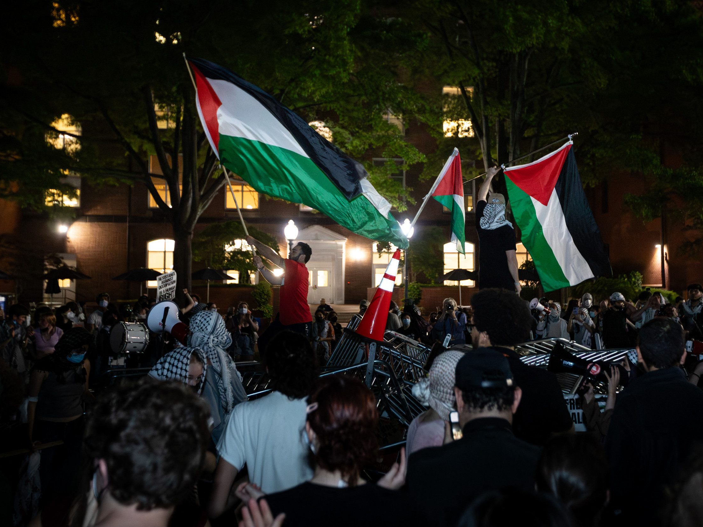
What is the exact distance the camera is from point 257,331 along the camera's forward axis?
16941 millimetres

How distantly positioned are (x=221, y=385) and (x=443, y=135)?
21.1 meters

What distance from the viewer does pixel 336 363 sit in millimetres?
7145

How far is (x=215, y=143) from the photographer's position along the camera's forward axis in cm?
694

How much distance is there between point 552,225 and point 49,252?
3068 centimetres

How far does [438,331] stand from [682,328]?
11.4 meters

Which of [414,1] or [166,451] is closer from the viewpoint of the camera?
[166,451]

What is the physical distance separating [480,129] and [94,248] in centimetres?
2250

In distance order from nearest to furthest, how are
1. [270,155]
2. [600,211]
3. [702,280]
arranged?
[270,155] < [702,280] < [600,211]

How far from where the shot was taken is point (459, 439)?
241cm

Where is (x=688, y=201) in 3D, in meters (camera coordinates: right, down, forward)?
(11.37, -2.09, 19.37)

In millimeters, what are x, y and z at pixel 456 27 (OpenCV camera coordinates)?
(3473, -7796, 19099)

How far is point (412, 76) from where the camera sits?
20.6 m

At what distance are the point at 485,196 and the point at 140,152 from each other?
21.8 m

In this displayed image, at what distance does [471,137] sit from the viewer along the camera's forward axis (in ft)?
84.7

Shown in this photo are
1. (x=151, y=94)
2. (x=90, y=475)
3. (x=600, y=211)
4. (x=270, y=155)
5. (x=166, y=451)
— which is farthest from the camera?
(x=600, y=211)

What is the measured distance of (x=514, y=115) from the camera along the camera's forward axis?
756 inches

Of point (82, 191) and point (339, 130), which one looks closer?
point (339, 130)

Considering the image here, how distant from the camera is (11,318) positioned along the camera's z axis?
10932 millimetres

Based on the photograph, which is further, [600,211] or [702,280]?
[600,211]

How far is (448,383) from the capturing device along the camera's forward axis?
307cm

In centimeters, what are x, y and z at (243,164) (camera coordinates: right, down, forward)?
(-128, -118, 691)

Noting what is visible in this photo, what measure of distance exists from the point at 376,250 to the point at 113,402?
31711 millimetres
